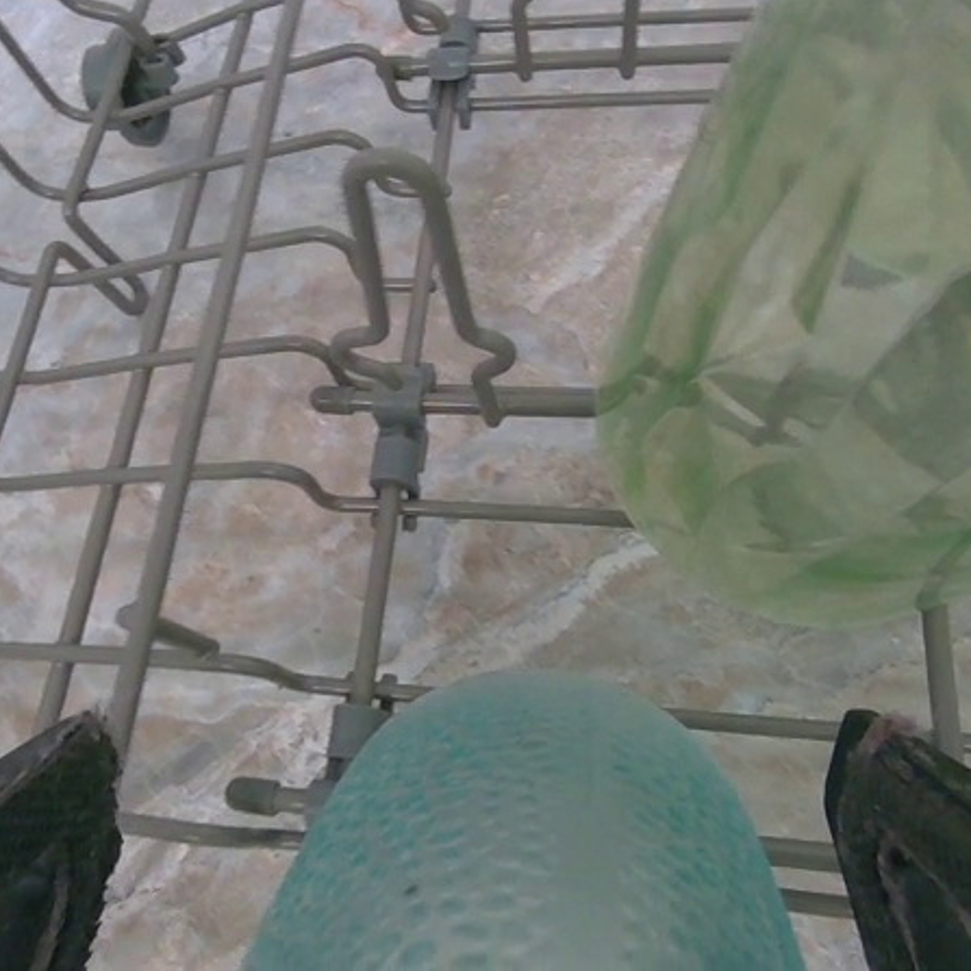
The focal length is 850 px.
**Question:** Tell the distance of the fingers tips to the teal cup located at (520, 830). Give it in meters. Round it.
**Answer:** 0.02 meters

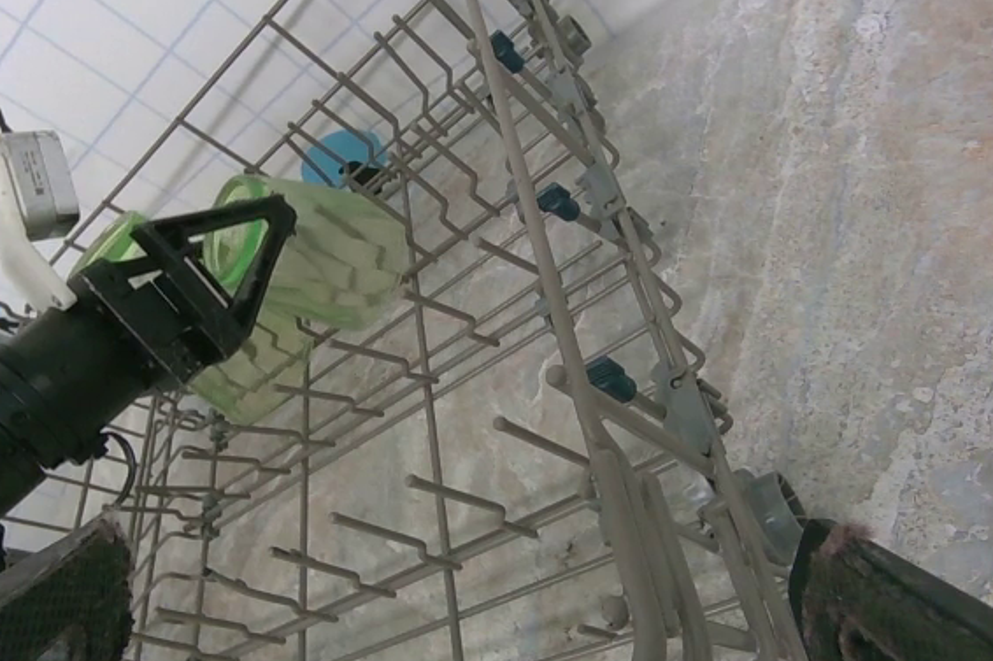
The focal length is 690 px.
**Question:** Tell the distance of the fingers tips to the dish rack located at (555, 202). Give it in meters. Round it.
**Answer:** 0.18 meters

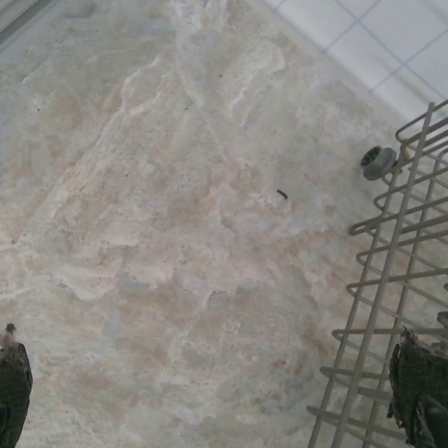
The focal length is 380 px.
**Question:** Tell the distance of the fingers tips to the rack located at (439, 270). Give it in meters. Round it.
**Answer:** 0.35 meters

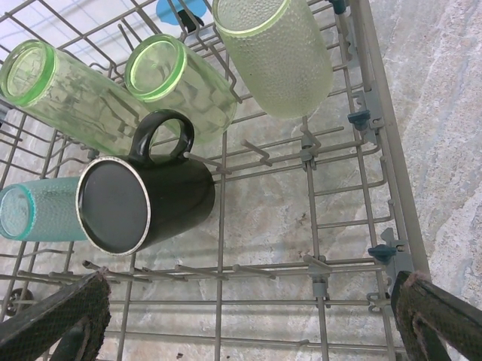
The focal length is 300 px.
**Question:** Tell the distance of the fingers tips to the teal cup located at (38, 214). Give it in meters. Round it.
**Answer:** 0.26 meters

